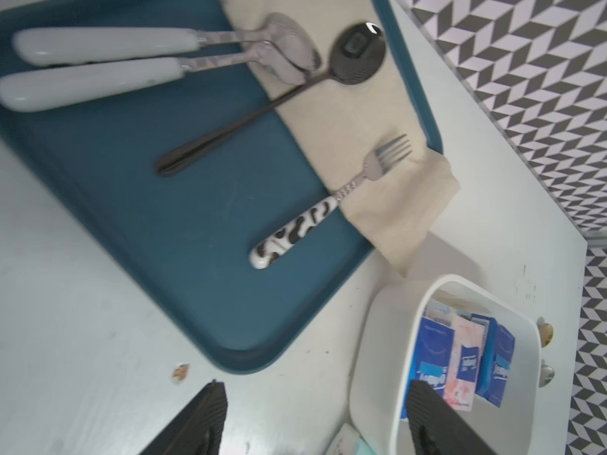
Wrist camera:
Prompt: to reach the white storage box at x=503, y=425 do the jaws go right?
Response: yes

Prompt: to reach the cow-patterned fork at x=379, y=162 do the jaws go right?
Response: yes

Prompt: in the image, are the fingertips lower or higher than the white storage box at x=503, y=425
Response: higher

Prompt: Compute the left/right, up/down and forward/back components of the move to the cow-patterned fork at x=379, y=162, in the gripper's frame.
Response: right: 76 millimeters; up: 41 millimeters; forward: 183 millimeters

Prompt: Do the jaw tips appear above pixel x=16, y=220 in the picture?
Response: no

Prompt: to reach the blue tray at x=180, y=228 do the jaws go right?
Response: no

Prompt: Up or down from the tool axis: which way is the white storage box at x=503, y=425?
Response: down

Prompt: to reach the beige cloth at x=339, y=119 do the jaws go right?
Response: yes

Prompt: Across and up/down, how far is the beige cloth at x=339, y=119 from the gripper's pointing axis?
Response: right: 35 millimeters; up: 75 millimeters

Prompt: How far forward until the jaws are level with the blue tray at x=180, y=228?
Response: 91 millimeters

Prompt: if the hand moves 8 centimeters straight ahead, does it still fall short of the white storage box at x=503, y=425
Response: yes

